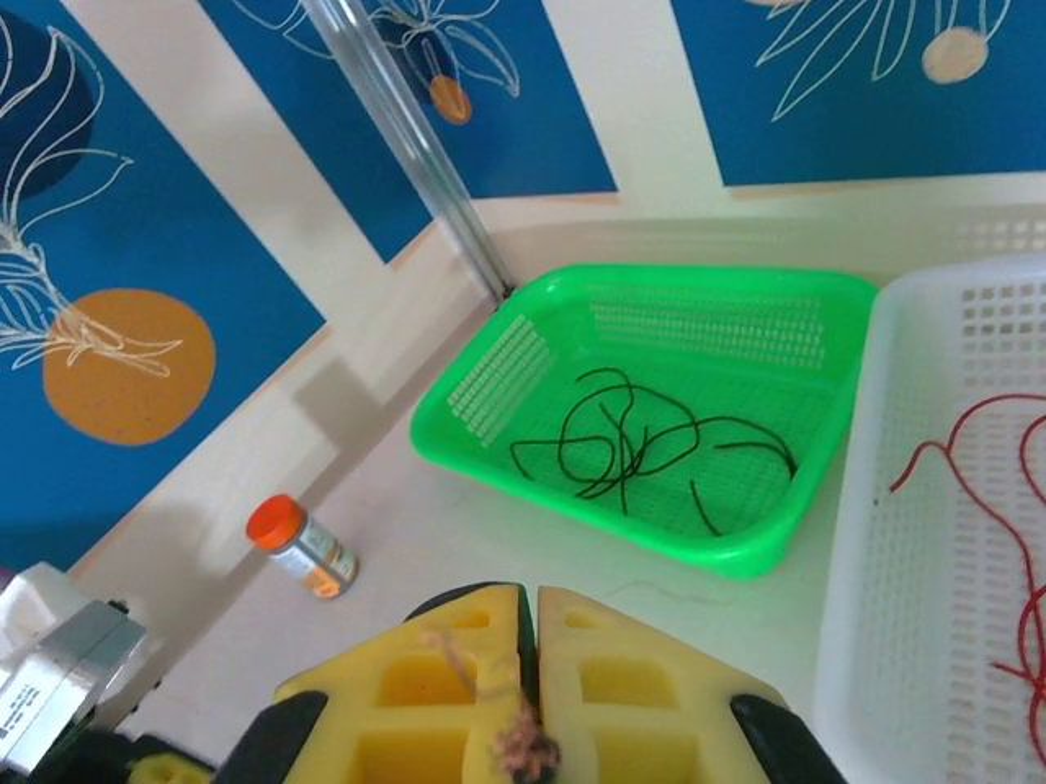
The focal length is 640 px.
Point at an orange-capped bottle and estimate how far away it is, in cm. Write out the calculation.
Position in the image: (303, 547)
Edge pixels: (259, 508), (347, 589)
Size in pixels = sqrt((347 - 259)^2 + (589 - 508)^2) = 120 px
True size: about 11.7 cm
Depth = focal length * true size / size in pixels = 640 * 11.7 / 120 = 62.4 cm
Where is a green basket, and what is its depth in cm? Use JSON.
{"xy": [476, 394], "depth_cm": 65.3}
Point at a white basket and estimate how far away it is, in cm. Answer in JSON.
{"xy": [916, 425], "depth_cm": 42.1}
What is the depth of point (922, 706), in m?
0.346
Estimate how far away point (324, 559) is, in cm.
60.8
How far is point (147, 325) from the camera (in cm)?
65.7
